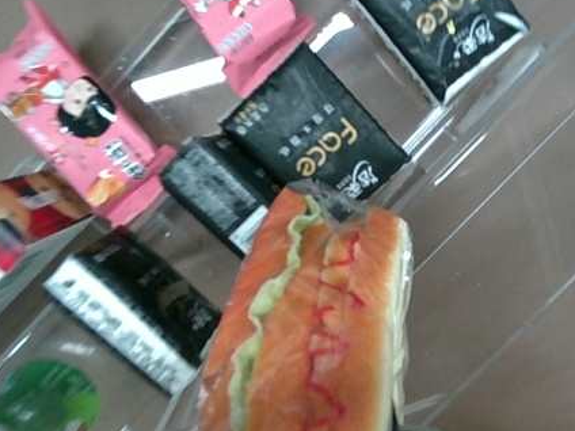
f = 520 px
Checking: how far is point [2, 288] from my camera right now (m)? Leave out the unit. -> 0.283
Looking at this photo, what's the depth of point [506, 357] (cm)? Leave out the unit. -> 36.7
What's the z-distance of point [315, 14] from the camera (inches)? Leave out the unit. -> 13.2
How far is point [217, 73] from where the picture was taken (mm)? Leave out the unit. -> 349
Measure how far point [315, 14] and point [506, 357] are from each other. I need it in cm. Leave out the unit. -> 27.5
